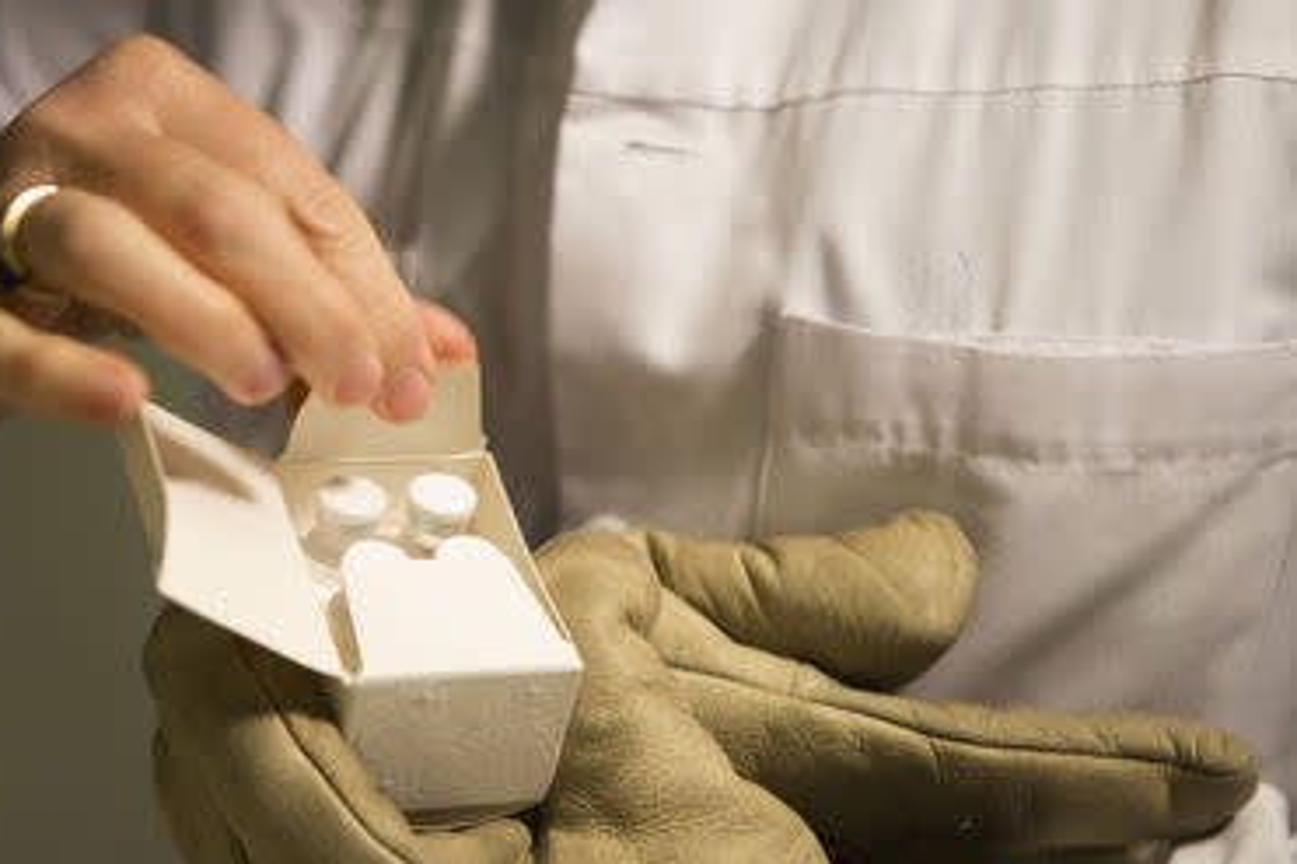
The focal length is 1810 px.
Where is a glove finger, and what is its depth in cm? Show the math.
Position in the image: (963, 774)
Edges: (676, 697), (1235, 809)
Span in the image = √((1235 − 676)² + (809 − 697)²) = 570 px
Real span ≈ 11.2 cm
Depth = focal length × real span ÷ span in the image = 1810 × 11.2 ÷ 570 = 35.6 cm
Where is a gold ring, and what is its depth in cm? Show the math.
Position in the image: (8, 239)
Edges: (12, 288), (26, 187)
Span in the image = √((26 − 12)² + (288 − 187)²) = 102 px
Real span ≈ 1.9 cm
Depth = focal length × real span ÷ span in the image = 1810 × 1.9 ÷ 102 = 33.7 cm
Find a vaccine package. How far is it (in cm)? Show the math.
Position in the image: (375, 592)
Edges: (145, 407), (557, 760)
Span in the image = √((557 − 145)² + (760 − 407)²) = 543 px
Real span ≈ 9.3 cm
Depth = focal length × real span ÷ span in the image = 1810 × 9.3 ÷ 543 = 31.0 cm
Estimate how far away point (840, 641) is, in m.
0.356
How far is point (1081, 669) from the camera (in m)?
0.390
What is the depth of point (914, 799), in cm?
35.8
